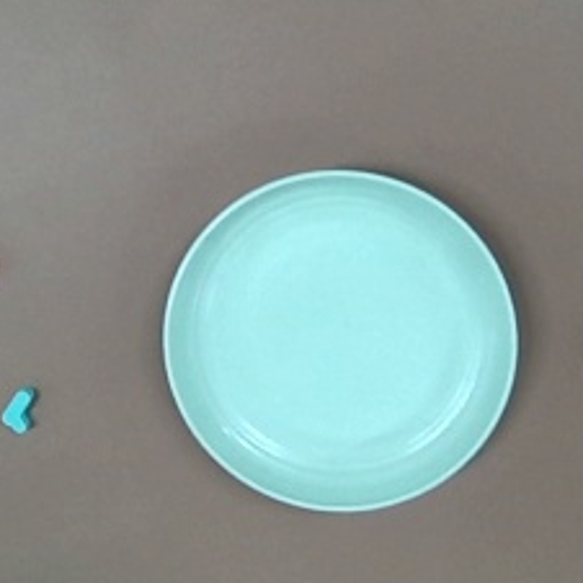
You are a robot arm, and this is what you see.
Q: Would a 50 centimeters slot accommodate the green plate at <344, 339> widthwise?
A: yes
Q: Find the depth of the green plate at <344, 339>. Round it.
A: The depth is 58 centimeters.
